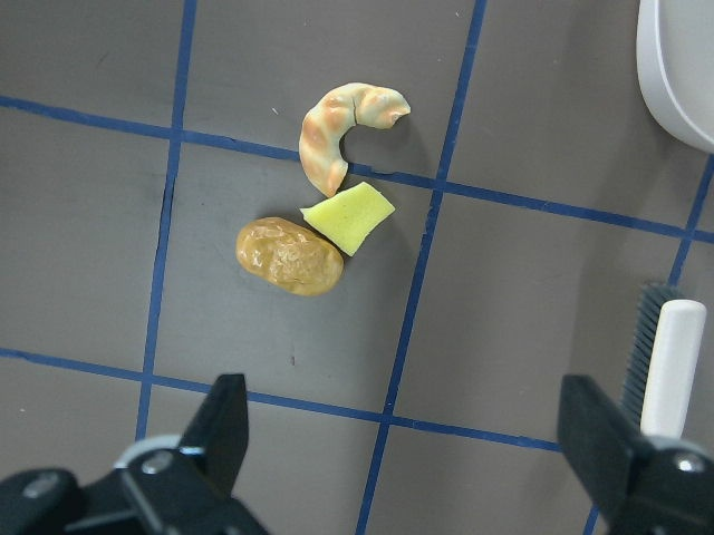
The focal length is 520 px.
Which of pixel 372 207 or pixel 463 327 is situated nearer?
pixel 372 207

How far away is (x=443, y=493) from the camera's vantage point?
1.665 ft

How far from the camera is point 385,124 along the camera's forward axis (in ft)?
1.43

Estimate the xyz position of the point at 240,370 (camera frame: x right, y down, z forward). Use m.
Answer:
(-0.115, 0.099, 0.490)

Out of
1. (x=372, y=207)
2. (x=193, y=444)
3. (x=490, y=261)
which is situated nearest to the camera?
(x=193, y=444)

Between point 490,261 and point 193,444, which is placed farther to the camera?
point 490,261

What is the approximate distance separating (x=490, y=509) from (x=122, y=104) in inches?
20.26

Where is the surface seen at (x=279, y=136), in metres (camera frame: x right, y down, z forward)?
(-0.073, -0.115, 0.458)

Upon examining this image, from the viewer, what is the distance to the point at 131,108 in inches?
17.86

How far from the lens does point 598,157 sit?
18.34 inches

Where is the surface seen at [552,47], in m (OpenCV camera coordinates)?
(0.167, -0.192, 0.451)

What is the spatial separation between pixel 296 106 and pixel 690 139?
34.1cm

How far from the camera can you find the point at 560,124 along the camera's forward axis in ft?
1.51

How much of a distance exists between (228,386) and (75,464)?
0.47 m

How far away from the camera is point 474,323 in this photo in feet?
1.59

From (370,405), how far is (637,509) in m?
0.42

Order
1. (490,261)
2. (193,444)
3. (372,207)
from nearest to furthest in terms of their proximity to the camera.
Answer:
1. (193,444)
2. (372,207)
3. (490,261)

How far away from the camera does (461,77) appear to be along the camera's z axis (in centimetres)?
45.2

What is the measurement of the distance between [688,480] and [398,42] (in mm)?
424

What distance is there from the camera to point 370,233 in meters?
0.47

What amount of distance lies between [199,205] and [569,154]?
0.34m

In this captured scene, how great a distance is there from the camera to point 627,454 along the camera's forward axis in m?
0.10
